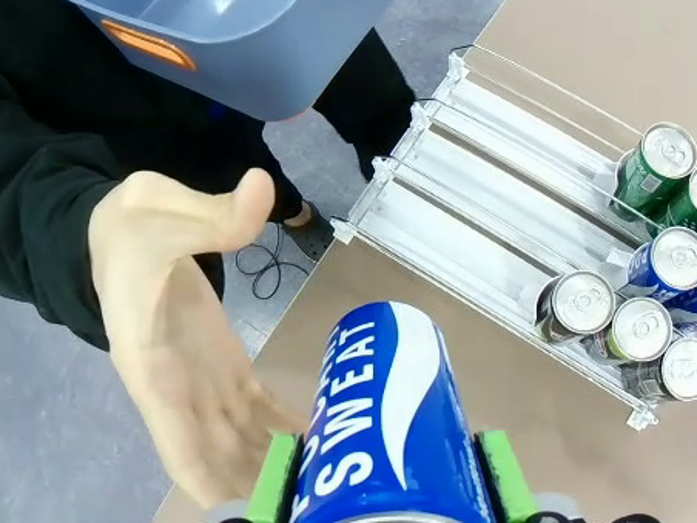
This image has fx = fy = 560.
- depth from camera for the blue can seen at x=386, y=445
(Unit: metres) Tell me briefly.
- Maybe 0.118 m.
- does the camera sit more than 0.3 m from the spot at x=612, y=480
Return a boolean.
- true
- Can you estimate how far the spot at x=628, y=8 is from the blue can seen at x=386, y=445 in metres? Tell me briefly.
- Just about 0.682 m.
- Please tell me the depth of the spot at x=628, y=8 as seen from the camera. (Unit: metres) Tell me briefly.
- Around 0.586 m.
